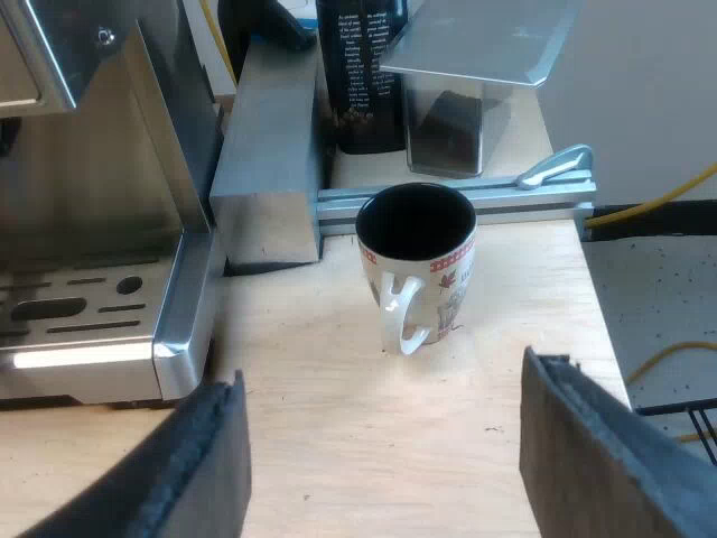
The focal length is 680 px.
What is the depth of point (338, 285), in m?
0.572
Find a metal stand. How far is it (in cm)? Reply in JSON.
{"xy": [465, 79], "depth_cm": 54.9}
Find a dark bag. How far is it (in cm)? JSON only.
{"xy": [361, 73], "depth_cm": 63.5}
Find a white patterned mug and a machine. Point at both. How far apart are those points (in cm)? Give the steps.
White patterned mug: at (417, 263), depth: about 43.6 cm
Machine: at (90, 168), depth: about 51.8 cm
Difference across the image: about 25.1 cm
Depth difference = 51.8 - 43.6 = 8.2 cm
Straight-line distance = sqrt(difference across the image^2 + depth difference^2) = sqrt(25.1^2 + 8.2^2) = 26.4 cm
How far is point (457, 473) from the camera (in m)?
0.435
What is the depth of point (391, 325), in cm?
44.9
